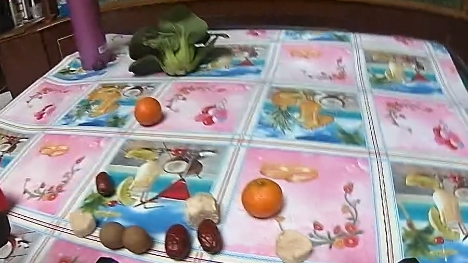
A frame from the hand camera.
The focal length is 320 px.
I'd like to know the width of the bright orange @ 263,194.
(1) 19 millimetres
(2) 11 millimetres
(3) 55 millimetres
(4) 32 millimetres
(4) 32 millimetres
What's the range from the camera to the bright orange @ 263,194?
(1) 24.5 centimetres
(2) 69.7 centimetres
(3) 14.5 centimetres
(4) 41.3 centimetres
(1) 24.5 centimetres
